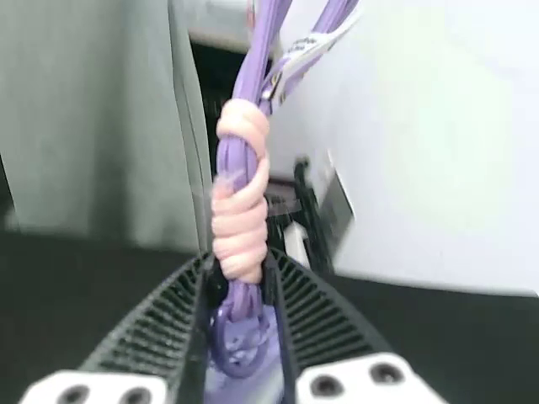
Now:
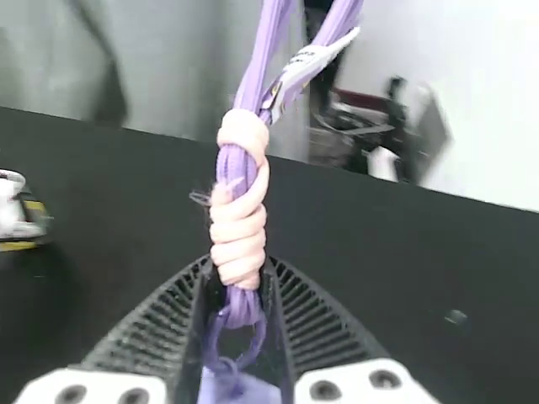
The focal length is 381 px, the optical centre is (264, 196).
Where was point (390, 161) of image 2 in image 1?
[301, 239]
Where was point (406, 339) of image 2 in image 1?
out of view
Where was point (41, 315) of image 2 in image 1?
out of view
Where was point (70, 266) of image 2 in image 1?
out of view
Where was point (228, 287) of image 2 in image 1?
moved
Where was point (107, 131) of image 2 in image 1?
out of view
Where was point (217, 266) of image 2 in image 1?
moved
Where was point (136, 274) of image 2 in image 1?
out of view
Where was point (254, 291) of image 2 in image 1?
moved
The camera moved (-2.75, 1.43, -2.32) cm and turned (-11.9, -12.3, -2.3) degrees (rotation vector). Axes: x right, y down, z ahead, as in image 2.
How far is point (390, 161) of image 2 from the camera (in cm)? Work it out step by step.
Match in image 1: (301, 239)
Lens distortion: small
With the camera's turn undone = (301, 239) rotated by (11.9, 12.3, 2.3) degrees = (387, 163)
Disparity in x = 387 - 390 = -3 px, too small to triangulate
Estimated depth ~ 129.9 cm
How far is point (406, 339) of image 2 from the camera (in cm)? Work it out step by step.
Match in image 1: out of view, so can't triangulate
Estimated depth ~ 34.5 cm
